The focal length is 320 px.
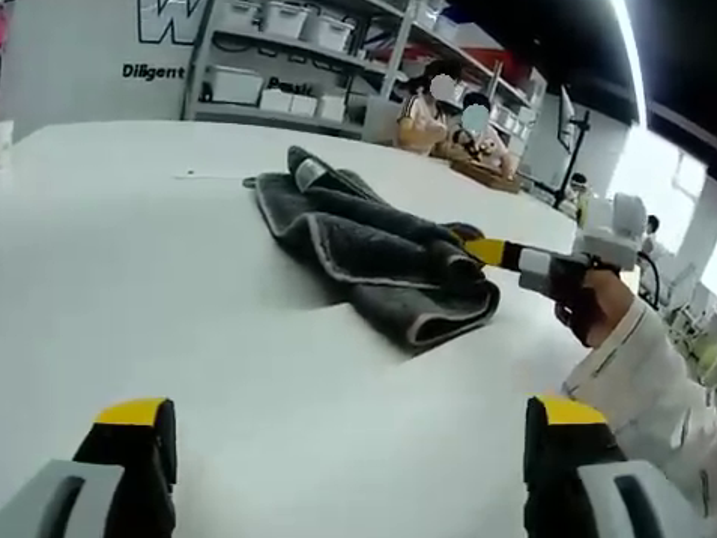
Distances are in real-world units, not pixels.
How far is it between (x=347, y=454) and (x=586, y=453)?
0.421 ft

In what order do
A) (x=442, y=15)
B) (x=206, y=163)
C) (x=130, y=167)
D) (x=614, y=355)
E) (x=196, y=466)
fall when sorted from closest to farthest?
(x=196, y=466)
(x=614, y=355)
(x=130, y=167)
(x=206, y=163)
(x=442, y=15)

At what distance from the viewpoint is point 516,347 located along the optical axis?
0.291 meters

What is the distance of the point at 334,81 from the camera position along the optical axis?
107.33 inches

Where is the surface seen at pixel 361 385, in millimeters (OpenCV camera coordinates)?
(2, 78, 204)

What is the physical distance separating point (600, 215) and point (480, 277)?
14.1 centimetres

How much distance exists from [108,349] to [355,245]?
209mm

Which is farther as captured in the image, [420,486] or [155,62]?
[155,62]

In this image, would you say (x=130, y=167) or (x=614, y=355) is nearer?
(x=614, y=355)

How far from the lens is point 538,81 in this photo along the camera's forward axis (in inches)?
161.50

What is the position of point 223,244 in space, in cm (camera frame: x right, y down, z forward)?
(-13.7, -2.5, 30.2)

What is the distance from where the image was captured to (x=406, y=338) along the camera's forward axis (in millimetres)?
255

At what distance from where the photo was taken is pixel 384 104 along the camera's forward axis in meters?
1.752

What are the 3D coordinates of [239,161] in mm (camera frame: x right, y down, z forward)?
(-232, -210, 567)

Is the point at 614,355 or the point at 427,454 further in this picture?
the point at 614,355

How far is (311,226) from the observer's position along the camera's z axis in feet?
0.875

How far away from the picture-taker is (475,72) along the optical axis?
3.250 meters

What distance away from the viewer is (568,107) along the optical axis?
1.627 metres

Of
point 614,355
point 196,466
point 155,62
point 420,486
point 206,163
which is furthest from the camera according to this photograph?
point 155,62

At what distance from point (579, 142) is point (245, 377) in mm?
2402

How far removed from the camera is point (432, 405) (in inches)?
8.04

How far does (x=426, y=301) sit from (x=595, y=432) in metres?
0.215

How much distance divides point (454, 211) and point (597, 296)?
0.481m
